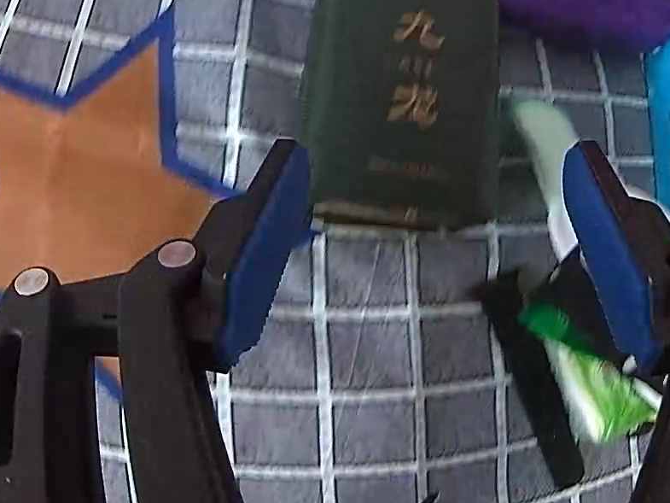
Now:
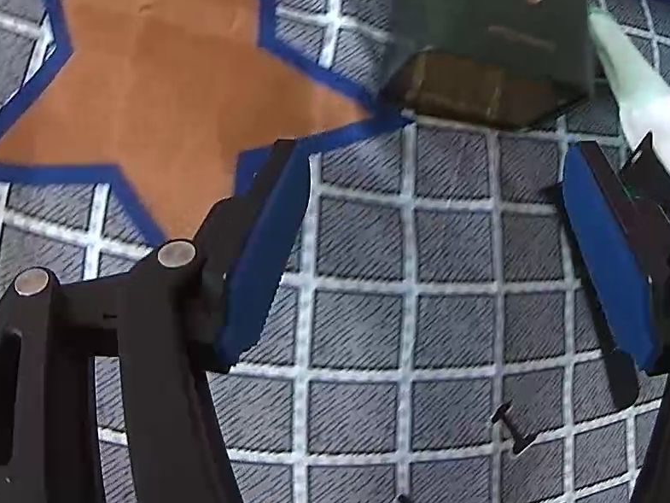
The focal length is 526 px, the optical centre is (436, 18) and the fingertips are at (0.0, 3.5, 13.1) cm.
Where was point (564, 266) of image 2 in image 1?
[494, 363]
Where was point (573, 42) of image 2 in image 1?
[474, 165]
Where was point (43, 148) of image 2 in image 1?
out of view
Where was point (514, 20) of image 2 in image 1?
[401, 149]
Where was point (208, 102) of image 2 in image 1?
[121, 229]
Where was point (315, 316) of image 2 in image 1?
[234, 424]
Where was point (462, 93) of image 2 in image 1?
[370, 204]
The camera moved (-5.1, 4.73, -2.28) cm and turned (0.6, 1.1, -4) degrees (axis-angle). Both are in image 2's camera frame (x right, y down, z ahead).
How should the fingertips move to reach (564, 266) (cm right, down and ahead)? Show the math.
Match in image 1: (494, 363)
Lens distortion: too large to triangulate
Depth ≈ 23.4 cm
Right of the camera ≈ 6.3 cm
Down from the camera ≈ 12.3 cm
Offset = (right, down, depth) − fingertips = (6.3, 12.3, 23.4) − (0.0, 3.5, 13.1) = (6.3, 8.8, 10.3) cm
Between the fingers? no
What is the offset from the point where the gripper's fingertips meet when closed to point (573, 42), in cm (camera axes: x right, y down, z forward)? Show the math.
Match in image 1: (474, 165)
Lens distortion: small
Corrected for the turn = (474, 165) rotated by (-0.6, -1.1, 4) degrees = (453, 173)
Shift in y = 173 − 42 = 131 px
Pixels from centre = 173 − 18 = 155 px
Depth = (focal length × move down − pixels from centre × move ahead) / shift = (526 × 4.73 − 155 × (-2.28)) / 131 = (2487.98 − (-353.4)) / 131 = 2841.38 / 131 = 21.7 cm
Right of the camera = (x − centre x) × depth / focal length = (573 − 436) × 21.7 / 526 = 5.7 cm
Down from the camera = (y − centre y) × depth / focal length = (42 − 18) × 21.7 / 526 = 1.0 cm
Offset = (right, down, depth) − fingertips = (5.7, 1.0, 21.7) − (0.0, 3.5, 13.1) = (5.7, -2.5, 8.6) cm
Between the fingers? no
